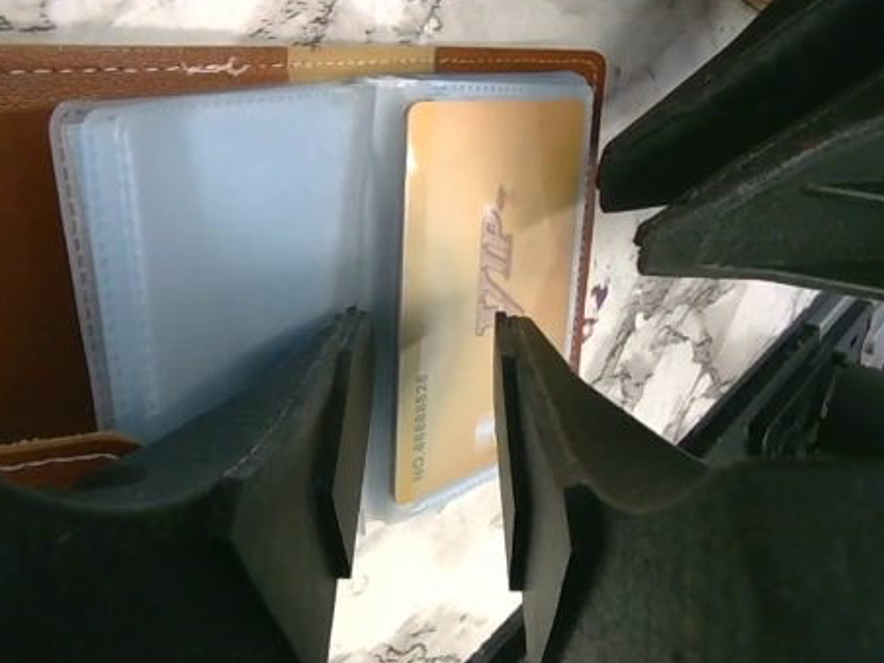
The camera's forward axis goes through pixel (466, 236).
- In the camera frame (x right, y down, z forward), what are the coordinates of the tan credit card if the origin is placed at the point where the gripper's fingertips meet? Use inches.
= (0.5, -1.3, 0.5)
